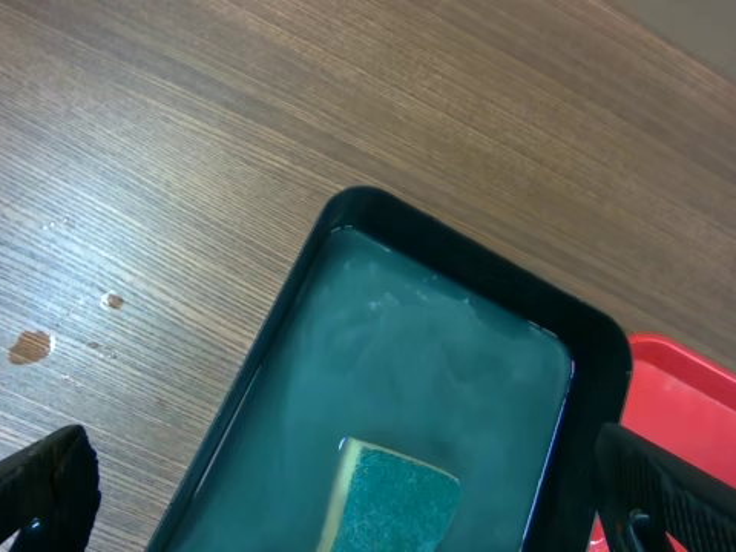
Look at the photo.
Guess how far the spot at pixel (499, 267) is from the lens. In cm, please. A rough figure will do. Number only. 27
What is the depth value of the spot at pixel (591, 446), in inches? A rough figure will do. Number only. 11
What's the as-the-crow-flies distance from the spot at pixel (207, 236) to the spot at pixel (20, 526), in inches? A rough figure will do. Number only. 8
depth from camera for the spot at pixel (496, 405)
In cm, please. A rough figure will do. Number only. 29
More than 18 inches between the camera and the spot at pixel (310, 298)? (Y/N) N
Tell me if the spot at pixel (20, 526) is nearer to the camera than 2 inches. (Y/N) N
